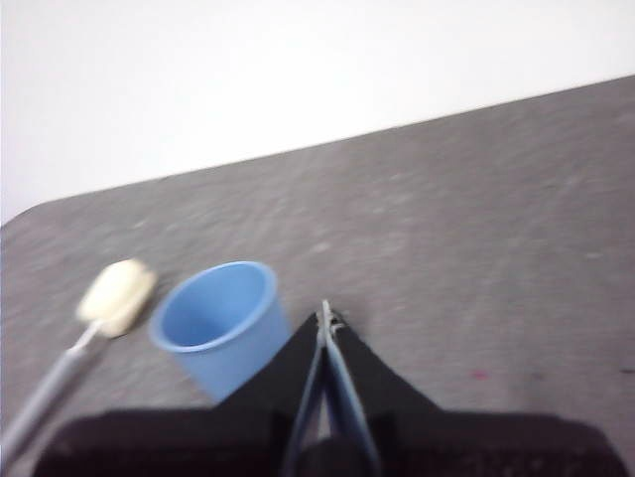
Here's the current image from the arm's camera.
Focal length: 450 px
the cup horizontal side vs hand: Left.
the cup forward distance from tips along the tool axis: 0.18 meters.
